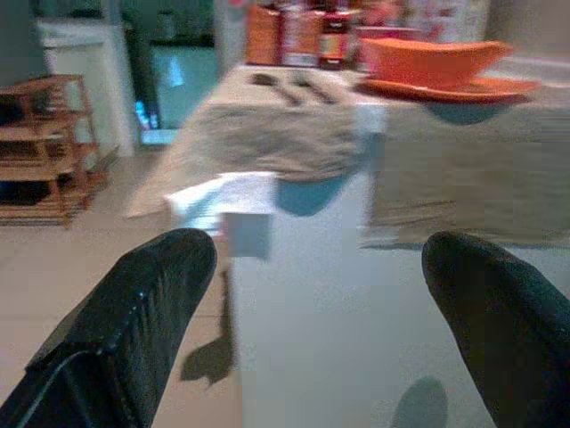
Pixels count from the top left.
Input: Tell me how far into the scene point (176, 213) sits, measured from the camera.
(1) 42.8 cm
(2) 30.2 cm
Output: 1
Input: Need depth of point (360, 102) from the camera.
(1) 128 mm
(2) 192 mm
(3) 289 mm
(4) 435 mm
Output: 4
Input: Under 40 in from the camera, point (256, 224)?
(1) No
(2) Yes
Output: 2
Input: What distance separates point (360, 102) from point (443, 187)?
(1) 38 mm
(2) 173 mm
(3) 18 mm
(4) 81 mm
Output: 2
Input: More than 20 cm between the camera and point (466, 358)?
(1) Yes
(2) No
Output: 2
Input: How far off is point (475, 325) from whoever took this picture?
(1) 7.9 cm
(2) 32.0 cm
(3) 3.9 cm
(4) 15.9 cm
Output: 1
